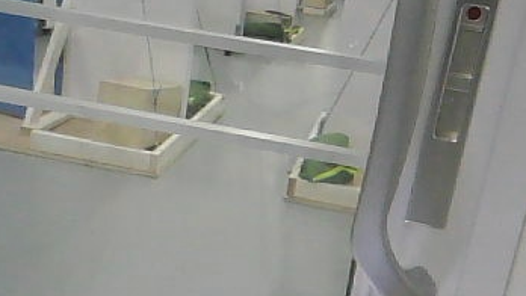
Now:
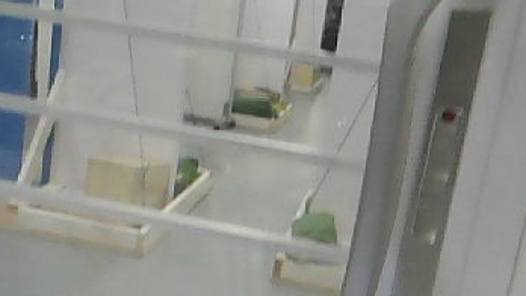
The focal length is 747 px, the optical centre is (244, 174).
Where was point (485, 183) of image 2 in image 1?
[511, 85]
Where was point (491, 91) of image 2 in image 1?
out of view
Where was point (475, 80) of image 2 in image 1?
out of view
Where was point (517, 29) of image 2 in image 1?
out of view
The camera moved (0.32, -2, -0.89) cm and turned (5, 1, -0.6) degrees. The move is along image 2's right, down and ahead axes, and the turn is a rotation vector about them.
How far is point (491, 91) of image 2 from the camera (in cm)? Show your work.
Same point in image 1: out of view, so can't triangulate
Depth by eye ≈ 49.3 cm
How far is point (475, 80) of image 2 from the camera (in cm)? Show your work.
Same point in image 1: out of view, so can't triangulate
Depth by eye ≈ 49.3 cm
